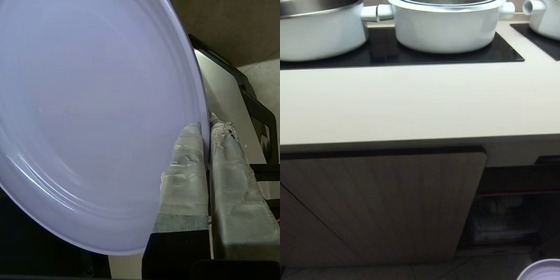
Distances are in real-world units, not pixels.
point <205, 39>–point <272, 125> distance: 35.0 cm
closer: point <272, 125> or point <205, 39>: point <272, 125>
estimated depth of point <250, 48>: 73.2 cm
